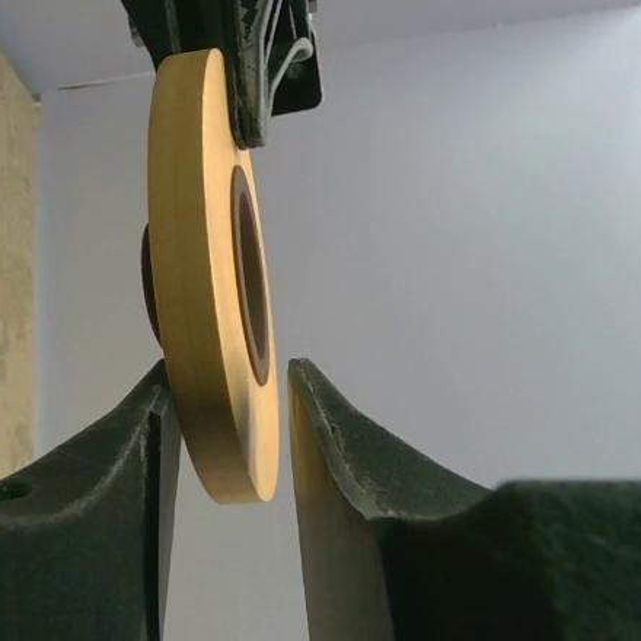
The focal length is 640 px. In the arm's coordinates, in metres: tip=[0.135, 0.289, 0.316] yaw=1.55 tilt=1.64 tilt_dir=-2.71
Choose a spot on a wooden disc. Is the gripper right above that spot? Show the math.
Wooden disc: at (210, 280)
Going straight down, the gripper lands at: (235, 366)
Error right in the image ≈ -0.031 m
Error up in the image ≈ -0.019 m (measured in the arm's xy plane; from this camera angle, the point appears above the landing spot)
Image right, in the arm's axes = (cos(yaw), sin(yaw)) = (cos(1.55), sin(1.55)) = (0.021, 1.000)
Image up, in the arm's axes = (-sin(yaw), cos(yaw)) = (-1.000, 0.021)
Move = error right × image right + error up × image up = -0.031 × (0.021, 1.000) + (-0.019) × (-1.000, 0.021) = (0.018, -0.031) m
Goal = tip + move = (0.135, 0.289) + (0.018, -0.031) = (0.153, 0.258) m
Length of the move = √(0.018² + (-0.031)²) = 0.036 m
Lined up (within 0.02 m)? 0.036 ≥ 0.02, so no
